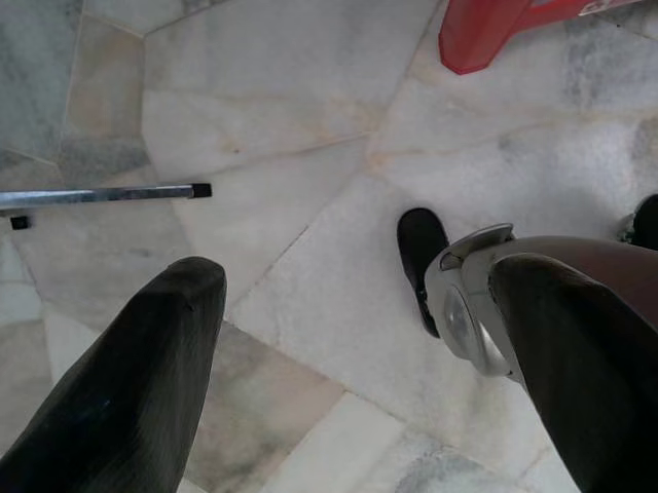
1. Please report the distance between the lens and the surface at <174, 316>. I need it in centimeters. Answer in JSON.
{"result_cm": 6.9}
2. From this vantage point, how far off is the surface at <125, 82>? I need it in centimeters. Answer in JSON.
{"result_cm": 66.9}
3. How far from the camera would you say the surface at <221, 181> is? I need it in centimeters. Answer in JSON.
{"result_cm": 66.3}
4. Next, the distance between the surface at <125, 82> and the surface at <174, 316>. I need it in centimeters. Answer in JSON.
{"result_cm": 72.9}
5. Taking 200 cm as the threshold, is the surface at <235, 431> beyond it from the camera? Answer in JSON.
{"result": false}
6. How far into the scene is the surface at <4, 403>, counting from the camera? I need it in centimeters. Answer in JSON.
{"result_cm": 77.1}
7. Estimate how far from the lens the surface at <344, 88> is. I need it in centimeters. Answer in JSON.
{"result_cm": 62.1}
